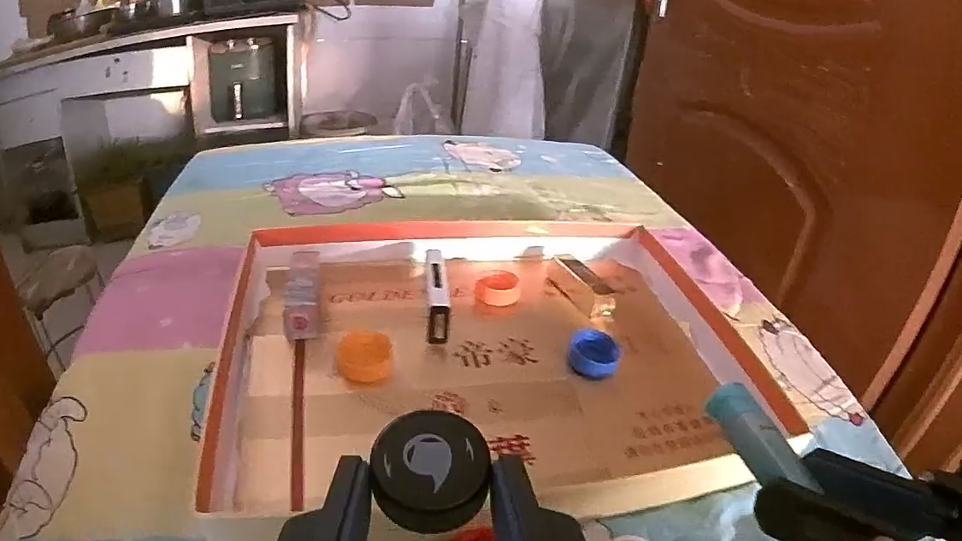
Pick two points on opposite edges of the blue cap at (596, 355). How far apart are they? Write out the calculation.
Real size ≈ 3.2 cm
Edge pixels: (568, 346), (619, 363)
Size in the image = sqrt((619 - 568)^2 + (363 - 346)^2) = 54 px
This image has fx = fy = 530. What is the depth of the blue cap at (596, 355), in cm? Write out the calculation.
Distance = focal length * real size / size in the image = 530 * 3.2 / 54 = 31.4 cm
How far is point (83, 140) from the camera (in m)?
1.483
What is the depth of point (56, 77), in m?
1.232
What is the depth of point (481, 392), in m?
0.276
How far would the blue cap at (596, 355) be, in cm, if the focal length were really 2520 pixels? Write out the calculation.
Distance = focal length * real size / size in the image = 2520 * 3.2 / 54 = 149.3 cm
